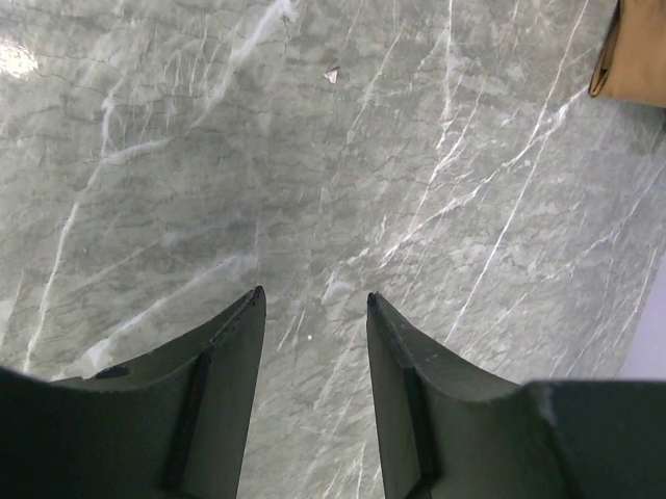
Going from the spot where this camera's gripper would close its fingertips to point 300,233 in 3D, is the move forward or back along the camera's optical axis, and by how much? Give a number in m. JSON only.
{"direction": "forward", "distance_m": 0.089}

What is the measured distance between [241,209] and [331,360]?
12.7cm

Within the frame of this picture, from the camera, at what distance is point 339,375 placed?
0.291 m

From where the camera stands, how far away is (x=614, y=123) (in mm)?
396

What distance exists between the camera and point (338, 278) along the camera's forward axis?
263mm

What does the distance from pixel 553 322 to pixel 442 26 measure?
0.347m

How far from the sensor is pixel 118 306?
195 millimetres

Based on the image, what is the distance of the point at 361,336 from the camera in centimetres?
29.1

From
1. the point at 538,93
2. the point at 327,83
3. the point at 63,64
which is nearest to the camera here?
the point at 63,64

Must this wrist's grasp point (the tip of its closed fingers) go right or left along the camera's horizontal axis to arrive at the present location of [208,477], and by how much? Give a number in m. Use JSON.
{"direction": "left", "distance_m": 0.020}

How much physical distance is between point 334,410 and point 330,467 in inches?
2.16

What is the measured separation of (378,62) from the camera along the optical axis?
0.232 m

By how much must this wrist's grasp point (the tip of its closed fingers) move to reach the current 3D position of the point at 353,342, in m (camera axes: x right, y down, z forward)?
(0.021, 0.046, 0.139)

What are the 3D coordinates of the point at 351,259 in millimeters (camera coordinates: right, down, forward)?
(13, 5, 265)

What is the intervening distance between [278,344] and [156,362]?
0.176 m

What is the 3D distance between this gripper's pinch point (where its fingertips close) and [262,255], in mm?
88

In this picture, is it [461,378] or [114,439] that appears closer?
[114,439]

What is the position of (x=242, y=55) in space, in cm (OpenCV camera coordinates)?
(-4.2, -9.3, 19.2)

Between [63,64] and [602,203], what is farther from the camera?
[602,203]

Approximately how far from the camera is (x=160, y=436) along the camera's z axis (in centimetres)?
6.2

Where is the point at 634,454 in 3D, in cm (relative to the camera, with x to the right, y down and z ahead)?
(2.2, 1.5, 3.0)

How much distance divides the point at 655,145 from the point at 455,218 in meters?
0.330

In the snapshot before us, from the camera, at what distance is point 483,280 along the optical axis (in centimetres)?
35.3

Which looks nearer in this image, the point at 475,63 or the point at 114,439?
the point at 114,439

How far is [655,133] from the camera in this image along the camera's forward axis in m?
0.452

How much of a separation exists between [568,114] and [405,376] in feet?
1.191

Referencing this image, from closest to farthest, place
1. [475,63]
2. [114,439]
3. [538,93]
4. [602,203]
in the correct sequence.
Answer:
1. [114,439]
2. [475,63]
3. [538,93]
4. [602,203]
